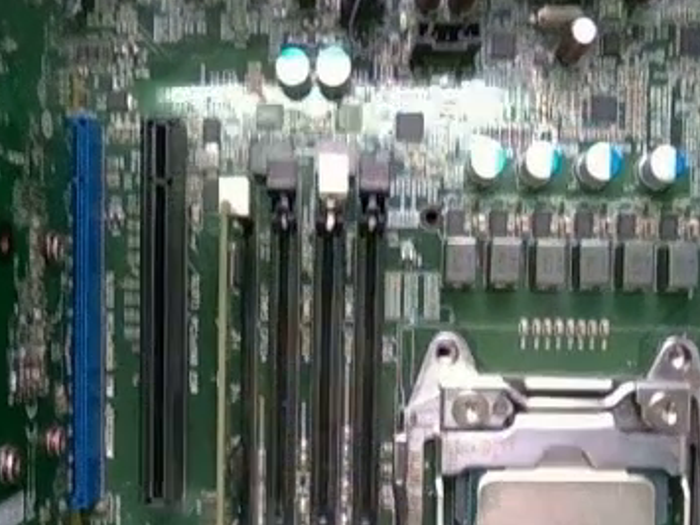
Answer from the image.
Q: Straight-line distance, the cpu cover @ 562,435 to the thin metal locking lever @ 399,504 (cm)? No need to be exact.
A: About 4 centimetres
Q: hey which is further back, the cpu cover @ 562,435 or the green motherboard @ 12,245
A: The cpu cover
Q: Give me the depth of the thin metal locking lever @ 399,504. Report lengths in cm. No need to be exact.
A: About 18 centimetres
Q: i need the depth for point 200,364
Report lengths in cm. No need to be exact.
A: About 19 centimetres
Q: Between point 200,364 and the green motherboard @ 12,245, how far is it (cm)? No need to be exact.
A: About 6 centimetres
Q: What is the depth value of point 527,212 (cm)? No need to be exact.
A: About 19 centimetres
Q: Point 361,145 and point 462,235: distance (cm)? No need to be exact.
A: About 3 centimetres
Q: I want to know how far point 462,235 is from the camera. Report lengths in cm. No need to be exact.
A: About 19 centimetres
